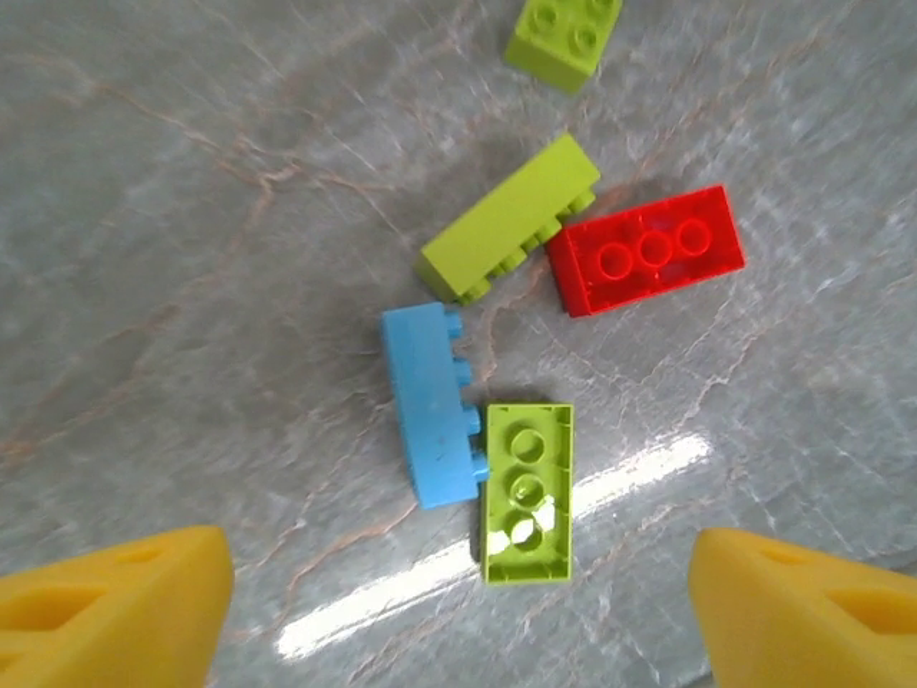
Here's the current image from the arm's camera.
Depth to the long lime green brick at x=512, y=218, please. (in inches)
7.2 inches

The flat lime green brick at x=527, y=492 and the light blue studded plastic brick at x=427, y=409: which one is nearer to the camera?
The light blue studded plastic brick

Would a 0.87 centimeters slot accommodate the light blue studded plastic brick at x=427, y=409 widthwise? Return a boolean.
False

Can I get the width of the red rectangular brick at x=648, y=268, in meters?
0.032 meters

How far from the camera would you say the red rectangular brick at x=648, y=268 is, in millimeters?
201 millimeters

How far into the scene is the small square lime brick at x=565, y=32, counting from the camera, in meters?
0.198 meters

